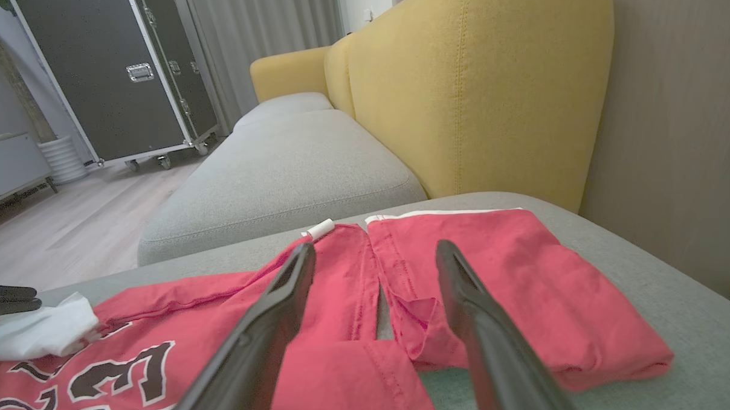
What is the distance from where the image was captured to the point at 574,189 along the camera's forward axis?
578mm

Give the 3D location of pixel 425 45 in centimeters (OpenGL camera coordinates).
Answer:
(10.4, 27.3, -52.8)

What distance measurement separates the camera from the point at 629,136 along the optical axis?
0.508 metres

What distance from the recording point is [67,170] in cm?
250.8

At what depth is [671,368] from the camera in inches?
6.24

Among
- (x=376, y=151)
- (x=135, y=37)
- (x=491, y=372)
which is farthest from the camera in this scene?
(x=135, y=37)

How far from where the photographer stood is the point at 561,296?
0.627 ft

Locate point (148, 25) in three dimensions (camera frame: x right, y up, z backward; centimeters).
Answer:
(-145.9, 121.7, -207.2)

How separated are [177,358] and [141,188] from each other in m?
2.343

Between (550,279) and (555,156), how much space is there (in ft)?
1.370

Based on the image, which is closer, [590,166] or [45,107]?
[590,166]

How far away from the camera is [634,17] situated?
1.543ft

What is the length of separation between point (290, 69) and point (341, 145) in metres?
2.033

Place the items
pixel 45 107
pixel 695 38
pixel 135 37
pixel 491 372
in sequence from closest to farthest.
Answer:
pixel 491 372, pixel 695 38, pixel 135 37, pixel 45 107

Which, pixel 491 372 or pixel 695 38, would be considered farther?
pixel 695 38

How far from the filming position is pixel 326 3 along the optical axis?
122.77 inches

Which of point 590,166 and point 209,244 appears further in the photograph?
point 590,166

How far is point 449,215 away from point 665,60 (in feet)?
1.570

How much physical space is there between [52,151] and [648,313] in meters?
3.556

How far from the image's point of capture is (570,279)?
0.685 ft

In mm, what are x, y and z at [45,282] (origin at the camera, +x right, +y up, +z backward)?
(-1244, -298, -1111)

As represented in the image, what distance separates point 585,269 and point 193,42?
12.154ft

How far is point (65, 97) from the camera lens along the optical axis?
80.89 inches
